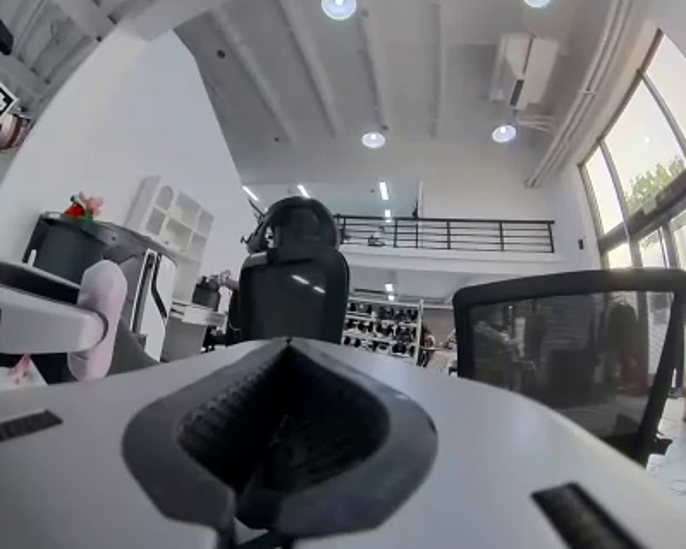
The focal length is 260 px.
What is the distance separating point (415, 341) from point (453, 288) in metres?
1.557

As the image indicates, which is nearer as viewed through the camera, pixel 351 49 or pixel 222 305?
pixel 222 305

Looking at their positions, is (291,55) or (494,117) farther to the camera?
(494,117)

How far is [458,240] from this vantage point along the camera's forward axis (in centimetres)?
553.7

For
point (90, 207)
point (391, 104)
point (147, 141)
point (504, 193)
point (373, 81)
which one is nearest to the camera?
point (90, 207)

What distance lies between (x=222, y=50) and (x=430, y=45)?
3993 mm

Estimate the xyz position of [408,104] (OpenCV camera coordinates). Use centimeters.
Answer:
(155.8, -356.5, 482.7)

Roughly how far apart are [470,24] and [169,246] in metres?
5.657

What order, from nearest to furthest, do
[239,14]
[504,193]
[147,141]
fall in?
1. [147,141]
2. [239,14]
3. [504,193]

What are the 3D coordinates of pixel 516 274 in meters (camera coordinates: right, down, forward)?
(3.630, 0.138, 5.168)

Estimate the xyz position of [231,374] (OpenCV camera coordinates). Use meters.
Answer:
(-0.035, 0.034, 0.081)

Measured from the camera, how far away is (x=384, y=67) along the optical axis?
4030 millimetres

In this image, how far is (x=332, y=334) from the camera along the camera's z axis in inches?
19.95

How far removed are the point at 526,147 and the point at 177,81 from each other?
7.133 meters

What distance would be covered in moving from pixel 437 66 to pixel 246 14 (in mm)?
3735

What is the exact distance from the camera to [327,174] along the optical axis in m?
6.016

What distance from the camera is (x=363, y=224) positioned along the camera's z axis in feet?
19.795

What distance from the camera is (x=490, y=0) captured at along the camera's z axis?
250.8 centimetres

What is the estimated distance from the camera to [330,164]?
600.0 centimetres

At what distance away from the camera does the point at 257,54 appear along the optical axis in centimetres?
364.1

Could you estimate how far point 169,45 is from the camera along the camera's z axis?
1.698 meters

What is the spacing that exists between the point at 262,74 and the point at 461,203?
524.4 cm

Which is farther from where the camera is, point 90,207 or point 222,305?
point 222,305
